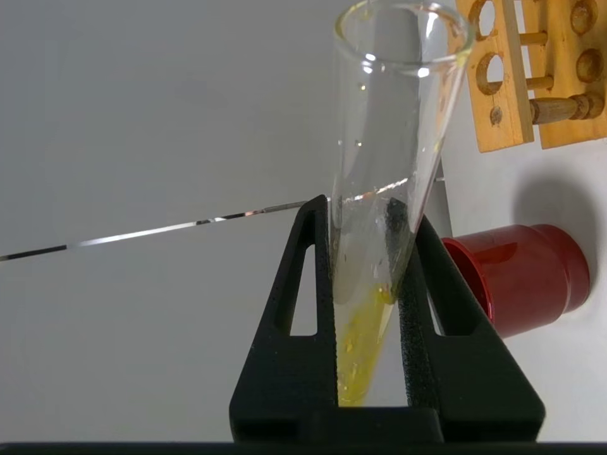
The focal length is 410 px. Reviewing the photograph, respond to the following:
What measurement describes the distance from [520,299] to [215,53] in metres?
0.336

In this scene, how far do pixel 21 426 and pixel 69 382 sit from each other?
0.054m

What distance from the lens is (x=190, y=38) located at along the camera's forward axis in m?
0.383

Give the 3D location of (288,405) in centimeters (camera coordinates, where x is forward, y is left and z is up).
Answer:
(6.8, 0.2, -3.0)

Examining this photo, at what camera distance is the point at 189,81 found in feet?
1.263

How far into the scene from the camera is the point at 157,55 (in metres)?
0.378

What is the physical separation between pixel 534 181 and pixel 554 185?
2.0 cm

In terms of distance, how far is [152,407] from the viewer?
15.58 inches

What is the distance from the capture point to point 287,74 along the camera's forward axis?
1.328 ft

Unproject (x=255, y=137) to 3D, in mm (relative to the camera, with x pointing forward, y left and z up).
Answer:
(402, 46, 88)

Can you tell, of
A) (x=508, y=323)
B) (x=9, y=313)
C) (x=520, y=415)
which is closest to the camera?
(x=520, y=415)

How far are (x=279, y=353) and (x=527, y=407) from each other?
43 mm

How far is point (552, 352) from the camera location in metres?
0.331

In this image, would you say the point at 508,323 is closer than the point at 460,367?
No

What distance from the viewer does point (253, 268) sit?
1.340 ft

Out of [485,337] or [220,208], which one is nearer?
[485,337]

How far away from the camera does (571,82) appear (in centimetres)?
25.0

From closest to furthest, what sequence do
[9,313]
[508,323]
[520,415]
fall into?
[520,415]
[508,323]
[9,313]

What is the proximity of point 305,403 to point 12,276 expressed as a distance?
0.388 m

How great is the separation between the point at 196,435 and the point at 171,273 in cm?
16.2

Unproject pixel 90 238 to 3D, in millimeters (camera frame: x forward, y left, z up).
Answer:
(375, 191, -10)

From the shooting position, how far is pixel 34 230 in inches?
14.36

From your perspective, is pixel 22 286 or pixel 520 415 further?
pixel 22 286
